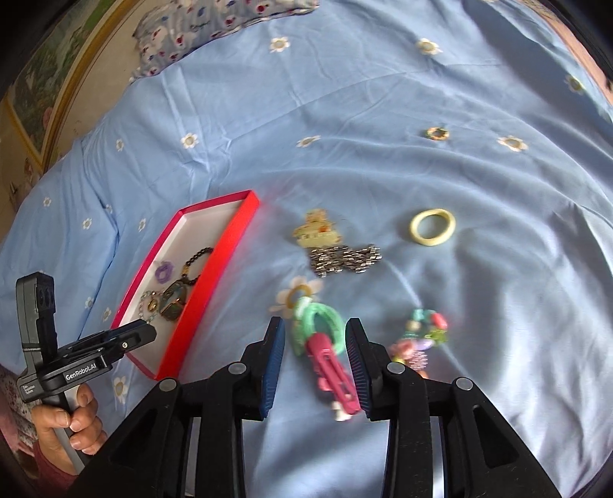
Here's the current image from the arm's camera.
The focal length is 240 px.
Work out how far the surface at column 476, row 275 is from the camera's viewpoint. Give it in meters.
0.138 meters
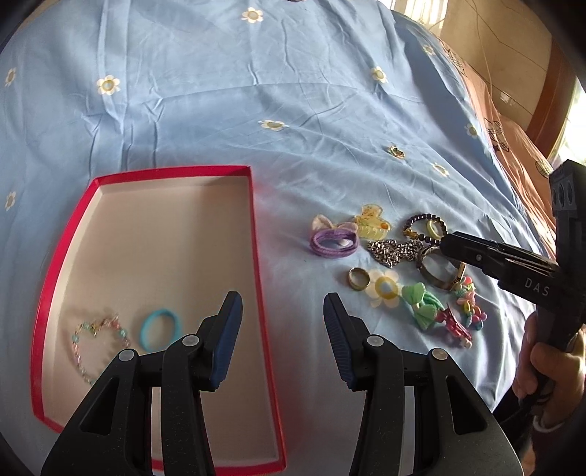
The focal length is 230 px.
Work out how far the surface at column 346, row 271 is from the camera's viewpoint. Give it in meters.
0.207 meters
